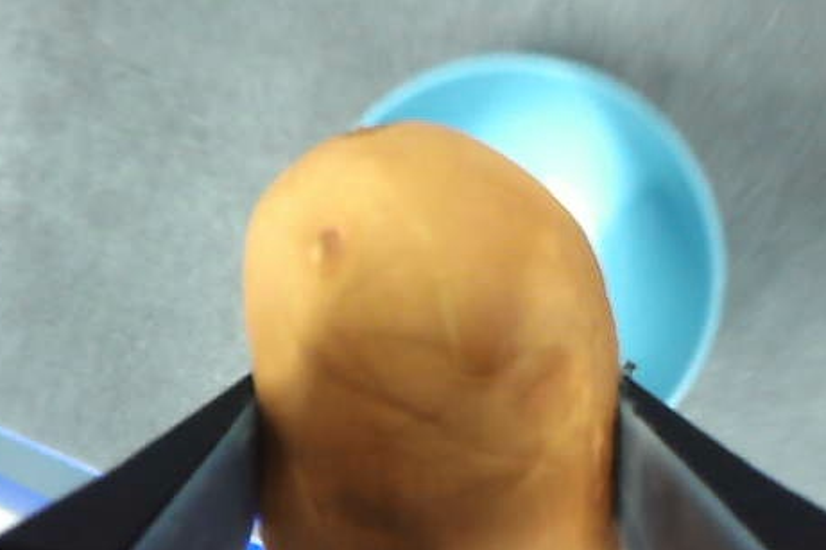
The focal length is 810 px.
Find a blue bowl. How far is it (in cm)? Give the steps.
Position in the image: (647, 214)
Endpoints: (449, 62), (720, 311)
Apparent size = sqrt((720 - 449)^2 + (311 - 62)^2) = 368 px
True size ≈ 10.2 cm
Distance from the camera = focal length * true size / apparent size = 810 * 10.2 / 368 = 22.5 cm
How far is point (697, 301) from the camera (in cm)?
21.9
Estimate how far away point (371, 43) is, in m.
0.30
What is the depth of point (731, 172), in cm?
26.5
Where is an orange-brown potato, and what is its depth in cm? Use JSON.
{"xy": [434, 386], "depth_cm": 9.9}
